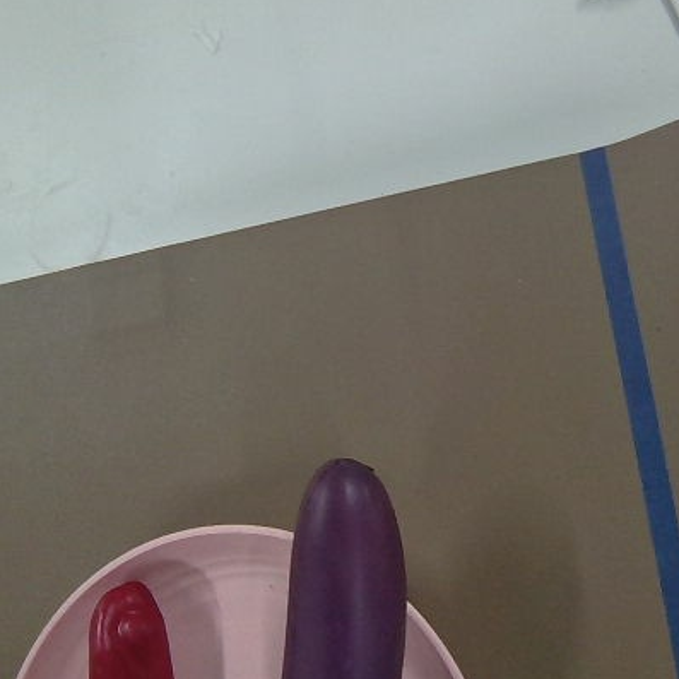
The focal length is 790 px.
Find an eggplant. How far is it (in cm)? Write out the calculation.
Position in the image: (346, 594)
Endpoints: (288, 611), (405, 625)
Apparent span = √((405 − 288)² + (625 − 611)²) = 118 px
Real span ≈ 3.9 cm
Distance from the camera = focal length × real span ÷ apparent span = 790 × 3.9 ÷ 118 = 26.1 cm
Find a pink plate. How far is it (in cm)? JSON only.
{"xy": [216, 580], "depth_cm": 32.1}
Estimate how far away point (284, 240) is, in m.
0.35
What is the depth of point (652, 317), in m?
0.30
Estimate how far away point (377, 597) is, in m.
0.25
